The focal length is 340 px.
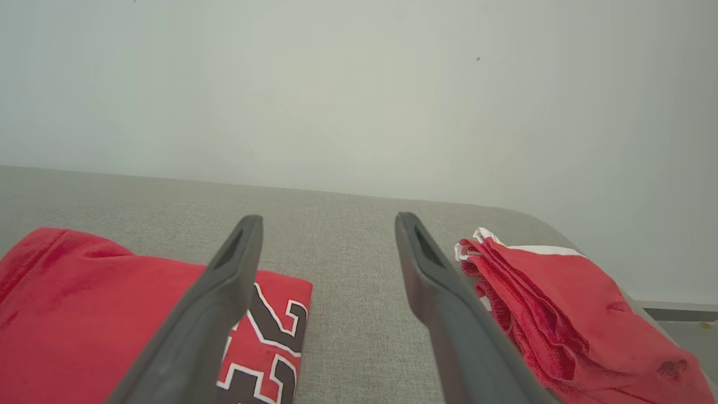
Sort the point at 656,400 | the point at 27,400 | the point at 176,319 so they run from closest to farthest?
the point at 176,319
the point at 27,400
the point at 656,400

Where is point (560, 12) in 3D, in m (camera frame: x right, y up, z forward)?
(0.320, 0.301, 0.546)

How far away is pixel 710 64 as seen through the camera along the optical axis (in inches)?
23.04

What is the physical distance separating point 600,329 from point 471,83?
447mm

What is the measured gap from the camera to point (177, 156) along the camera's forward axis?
0.619 m

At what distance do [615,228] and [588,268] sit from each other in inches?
19.75

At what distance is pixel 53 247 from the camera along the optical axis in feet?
0.733

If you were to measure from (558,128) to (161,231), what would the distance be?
2.149 ft

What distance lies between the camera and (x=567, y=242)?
467mm

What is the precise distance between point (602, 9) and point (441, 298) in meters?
0.679

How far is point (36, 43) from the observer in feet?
1.726

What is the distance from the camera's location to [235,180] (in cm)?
64.4

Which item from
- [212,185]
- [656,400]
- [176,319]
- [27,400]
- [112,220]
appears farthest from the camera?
[212,185]

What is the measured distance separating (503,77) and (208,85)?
1.656 ft

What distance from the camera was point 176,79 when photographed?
0.562 meters

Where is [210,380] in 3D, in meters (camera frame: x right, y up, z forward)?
(-0.031, -0.037, 0.066)

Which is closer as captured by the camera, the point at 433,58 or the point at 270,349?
the point at 270,349

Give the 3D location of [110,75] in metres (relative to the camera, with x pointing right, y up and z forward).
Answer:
(-0.431, 0.220, 0.555)

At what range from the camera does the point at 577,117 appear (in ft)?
2.017

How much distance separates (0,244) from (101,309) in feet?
0.613

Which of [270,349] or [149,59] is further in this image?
[149,59]

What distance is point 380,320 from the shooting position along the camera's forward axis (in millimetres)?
264

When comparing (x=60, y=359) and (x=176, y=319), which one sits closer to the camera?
(x=176, y=319)
